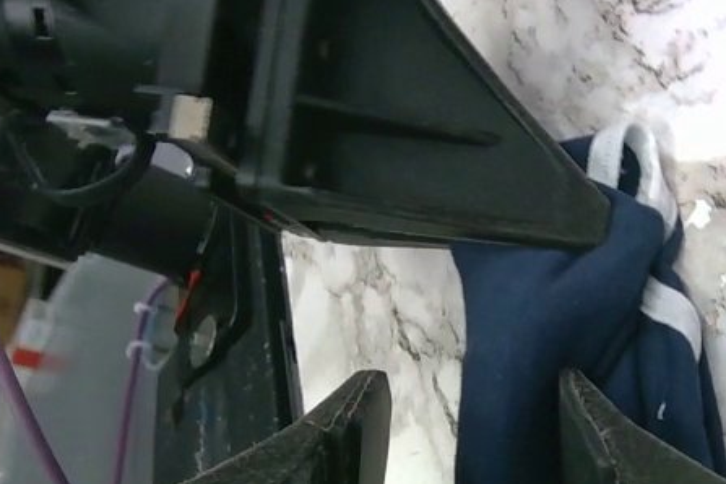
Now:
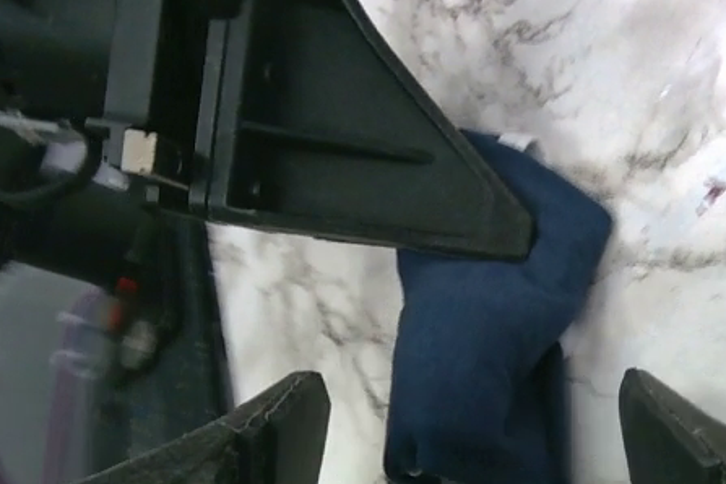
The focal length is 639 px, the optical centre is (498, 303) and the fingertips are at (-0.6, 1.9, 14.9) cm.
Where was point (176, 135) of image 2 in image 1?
[228, 107]
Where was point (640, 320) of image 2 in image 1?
out of view
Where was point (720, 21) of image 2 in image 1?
out of view
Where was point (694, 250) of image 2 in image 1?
out of view
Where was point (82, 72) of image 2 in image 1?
[136, 56]
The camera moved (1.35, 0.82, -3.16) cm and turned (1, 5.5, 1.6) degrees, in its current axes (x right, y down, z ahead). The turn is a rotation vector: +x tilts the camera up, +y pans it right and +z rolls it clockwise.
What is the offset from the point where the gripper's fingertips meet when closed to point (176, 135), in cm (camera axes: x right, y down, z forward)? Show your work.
Same point in image 1: (228, 107)
Lens distortion: too large to triangulate
Estimated depth ≈ 14.3 cm
Right of the camera = (x - centre x) · depth / focal length = (176 - 498) · 14.3 / 639 = -7.2 cm
Down from the camera = (y - centre y) · depth / focal length = (135 - 303) · 14.3 / 639 = -3.8 cm
Offset = (right, down, depth) - fingertips = (-7.2, -3.8, 14.3) - (-0.6, 1.9, 14.9) = (-6.6, -5.7, -0.6) cm
Would the fingertips close on that exact spot? no
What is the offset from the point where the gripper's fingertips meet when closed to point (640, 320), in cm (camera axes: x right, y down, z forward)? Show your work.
Same point in image 1: out of view, so can't triangulate
Estimated depth ≈ 16.9 cm
Right of the camera = (x - centre x) · depth / focal length = (640 - 498) · 16.9 / 639 = 3.8 cm
Down from the camera = (y - centre y) · depth / focal length = (320 - 303) · 16.9 / 639 = 0.4 cm
Offset = (right, down, depth) - fingertips = (3.8, 0.4, 16.9) - (-0.6, 1.9, 14.9) = (4.4, -1.5, 2.0) cm
Would the fingertips close on that exact spot? no
